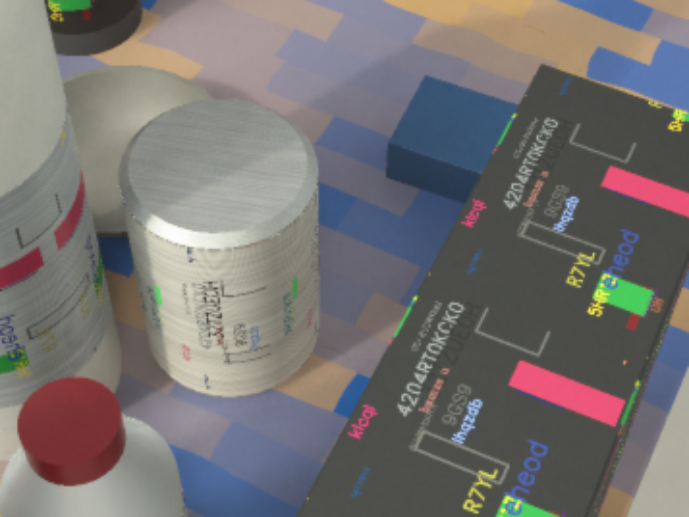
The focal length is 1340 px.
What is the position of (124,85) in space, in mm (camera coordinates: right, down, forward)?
(-105, -82, 650)

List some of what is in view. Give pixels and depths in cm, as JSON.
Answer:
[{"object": "box", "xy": [496, 421], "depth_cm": 31.1}, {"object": "block", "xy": [446, 137], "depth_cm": 62.7}]

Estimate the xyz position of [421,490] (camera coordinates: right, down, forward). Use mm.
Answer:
(17, 52, 300)

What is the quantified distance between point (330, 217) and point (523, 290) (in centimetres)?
30.1

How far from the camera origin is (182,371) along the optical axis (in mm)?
558

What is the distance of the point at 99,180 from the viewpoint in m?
0.636

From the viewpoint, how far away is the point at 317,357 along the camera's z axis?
582 millimetres

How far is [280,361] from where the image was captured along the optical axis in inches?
21.90

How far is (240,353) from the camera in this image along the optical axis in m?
0.539

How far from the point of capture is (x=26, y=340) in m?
0.493

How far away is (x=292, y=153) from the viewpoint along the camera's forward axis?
507 mm

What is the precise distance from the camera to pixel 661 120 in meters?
0.370
